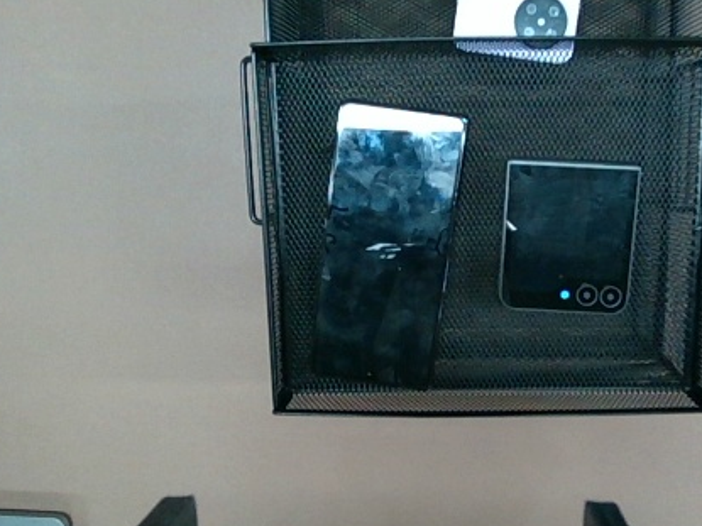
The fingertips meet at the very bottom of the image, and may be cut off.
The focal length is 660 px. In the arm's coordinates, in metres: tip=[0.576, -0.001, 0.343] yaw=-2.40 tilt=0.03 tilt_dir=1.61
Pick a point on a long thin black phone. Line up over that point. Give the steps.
Long thin black phone: pixel (394, 173)
Spot straight below the gripper: (425, 324)
Gap right in the image ≈ -0.016 m
Gap up in the image ≈ 0.088 m
Image right, in the arm's axes = (cos(yaw), sin(yaw)) = (cos(-2.40), sin(-2.40)) = (-0.737, -0.675)
Image up, in the arm's axes = (-sin(yaw), cos(yaw)) = (0.675, -0.737)
Move = gap right * image right + gap up * image up = -0.016 * (-0.737, -0.675) + 0.088 * (0.675, -0.737) = (0.071, -0.054) m
New position = tip + move = (0.576, -0.001) + (0.071, -0.054) = (0.647, -0.055) m
Length of the move = sqrt(0.071^2 + (-0.054)^2) = 0.089 m
Lined up to begin with (within 0.02 m)? 0.089 >= 0.02, so no
